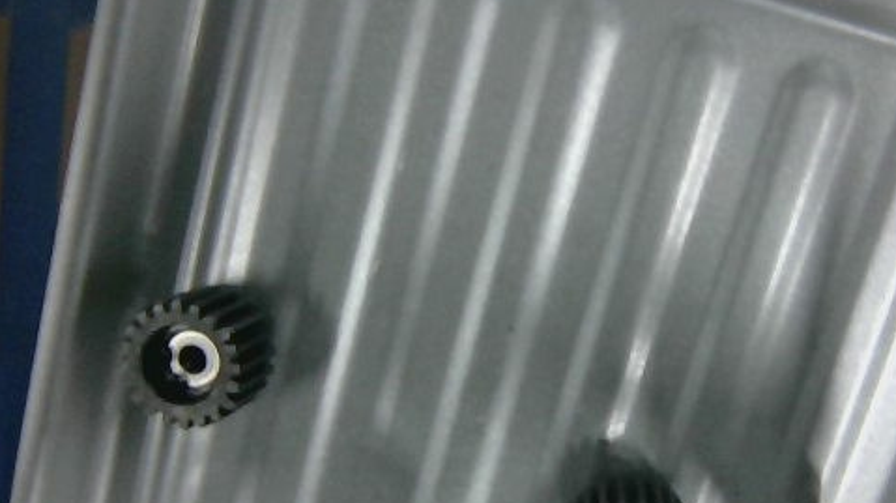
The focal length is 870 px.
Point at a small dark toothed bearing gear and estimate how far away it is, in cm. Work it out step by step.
Pixel: (197, 348)
Opposite edges: (184, 294), (215, 419)
Size in pixels = √((215 - 184)² + (419 - 294)²) = 129 px
True size ≈ 2.1 cm
Depth = focal length · true size / size in pixels = 870 · 2.1 / 129 = 14.2 cm
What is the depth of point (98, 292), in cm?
14.6
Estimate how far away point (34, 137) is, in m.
0.15
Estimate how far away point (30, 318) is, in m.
0.15
